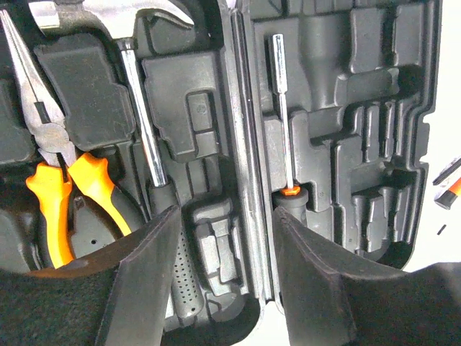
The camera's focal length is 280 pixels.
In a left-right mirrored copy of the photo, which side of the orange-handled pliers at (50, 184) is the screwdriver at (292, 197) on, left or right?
Left
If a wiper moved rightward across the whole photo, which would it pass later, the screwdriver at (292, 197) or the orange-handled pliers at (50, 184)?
The screwdriver
